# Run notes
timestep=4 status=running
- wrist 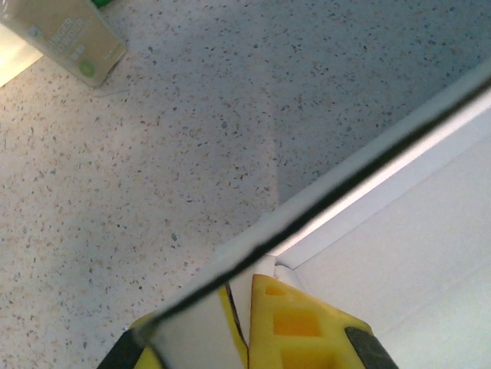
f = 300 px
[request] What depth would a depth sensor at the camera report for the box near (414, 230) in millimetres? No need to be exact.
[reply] 192 mm
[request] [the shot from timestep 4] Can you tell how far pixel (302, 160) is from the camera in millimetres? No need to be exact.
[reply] 203 mm
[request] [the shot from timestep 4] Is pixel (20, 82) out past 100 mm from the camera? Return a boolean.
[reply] true
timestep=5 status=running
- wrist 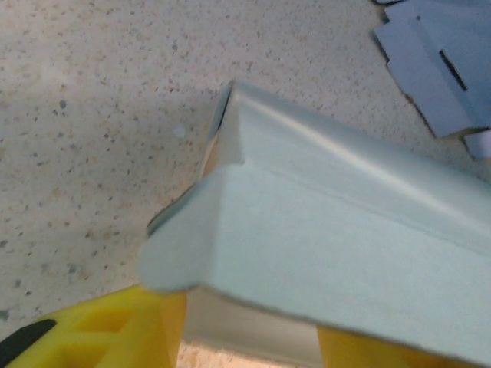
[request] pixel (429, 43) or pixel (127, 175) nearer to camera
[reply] pixel (127, 175)
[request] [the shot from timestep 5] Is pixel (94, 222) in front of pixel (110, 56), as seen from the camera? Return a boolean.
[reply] true
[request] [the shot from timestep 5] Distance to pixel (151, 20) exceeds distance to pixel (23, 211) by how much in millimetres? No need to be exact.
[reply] 78 mm
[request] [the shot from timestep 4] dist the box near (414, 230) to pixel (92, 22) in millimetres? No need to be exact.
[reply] 243 mm
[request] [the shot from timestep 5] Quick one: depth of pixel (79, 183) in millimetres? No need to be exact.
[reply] 147 mm
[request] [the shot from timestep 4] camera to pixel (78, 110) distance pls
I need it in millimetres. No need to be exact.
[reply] 225 mm
